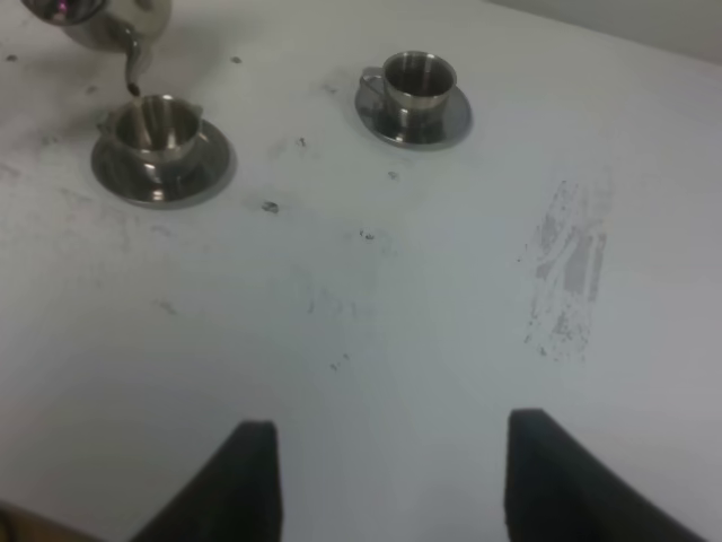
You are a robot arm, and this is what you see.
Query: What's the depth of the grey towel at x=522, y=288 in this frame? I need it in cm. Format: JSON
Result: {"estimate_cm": null}
Query: how far away is point x=167, y=209 from the white table at x=429, y=294
I need it in cm. Format: JSON
Result: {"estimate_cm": 18.5}
